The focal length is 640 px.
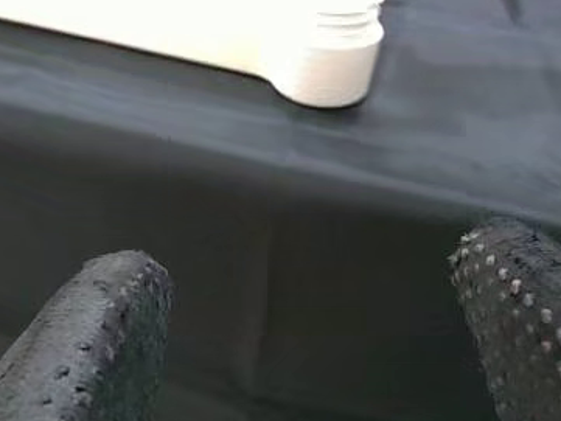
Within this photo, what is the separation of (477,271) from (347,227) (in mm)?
211

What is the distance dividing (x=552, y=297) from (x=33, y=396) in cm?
6.0

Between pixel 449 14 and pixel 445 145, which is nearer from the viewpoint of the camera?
pixel 445 145

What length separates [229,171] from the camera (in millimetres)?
315

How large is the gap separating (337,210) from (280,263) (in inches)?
1.86

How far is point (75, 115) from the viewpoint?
0.33m

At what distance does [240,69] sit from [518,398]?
30.6 cm

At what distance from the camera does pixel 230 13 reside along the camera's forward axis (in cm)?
33.7

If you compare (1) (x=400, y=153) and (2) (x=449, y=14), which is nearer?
(1) (x=400, y=153)

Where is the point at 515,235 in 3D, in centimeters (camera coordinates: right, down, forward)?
(3.4, 0.4, 9.3)

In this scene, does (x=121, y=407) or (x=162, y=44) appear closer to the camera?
(x=121, y=407)

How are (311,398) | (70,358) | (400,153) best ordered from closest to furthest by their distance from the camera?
1. (70,358)
2. (400,153)
3. (311,398)

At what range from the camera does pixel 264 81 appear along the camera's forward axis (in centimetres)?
36.1

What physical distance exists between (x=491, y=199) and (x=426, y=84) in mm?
103

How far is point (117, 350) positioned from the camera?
7.3cm

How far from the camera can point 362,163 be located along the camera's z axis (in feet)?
1.01

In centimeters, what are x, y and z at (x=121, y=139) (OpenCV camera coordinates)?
(-8.3, -3.7, 32.6)

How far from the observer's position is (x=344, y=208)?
0.30 m

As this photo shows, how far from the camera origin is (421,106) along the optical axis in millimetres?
346

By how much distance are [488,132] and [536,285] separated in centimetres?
26.3

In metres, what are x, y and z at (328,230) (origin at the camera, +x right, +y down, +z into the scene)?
(0.023, 0.010, 0.311)

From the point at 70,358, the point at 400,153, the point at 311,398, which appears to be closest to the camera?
the point at 70,358

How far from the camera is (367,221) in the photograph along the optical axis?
302 millimetres
